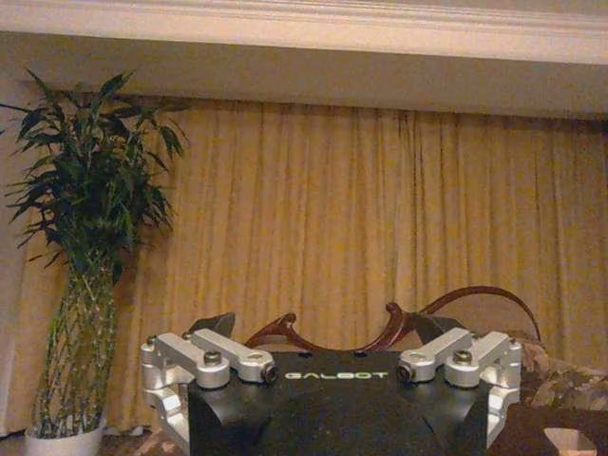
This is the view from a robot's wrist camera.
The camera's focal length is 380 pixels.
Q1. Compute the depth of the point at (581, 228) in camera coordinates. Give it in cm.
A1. Approximately 268.0 cm

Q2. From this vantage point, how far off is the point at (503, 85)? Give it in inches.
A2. Approximately 88.6 in

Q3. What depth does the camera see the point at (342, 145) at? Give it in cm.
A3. Approximately 269.7 cm

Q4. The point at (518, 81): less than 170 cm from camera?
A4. No

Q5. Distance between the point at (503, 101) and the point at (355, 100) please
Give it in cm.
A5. Approximately 97.9 cm

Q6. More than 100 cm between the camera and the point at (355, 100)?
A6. Yes

